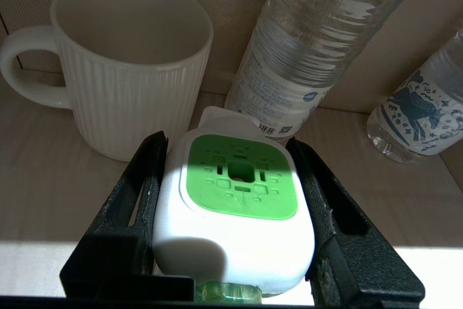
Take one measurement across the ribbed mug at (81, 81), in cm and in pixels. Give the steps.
True size ≈ 13.2 cm
Edges: (6, 81), (201, 81)
Size in the image = 201 - 6 = 195 px
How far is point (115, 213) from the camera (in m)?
0.079
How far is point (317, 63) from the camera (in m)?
0.170
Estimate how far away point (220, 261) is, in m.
0.072
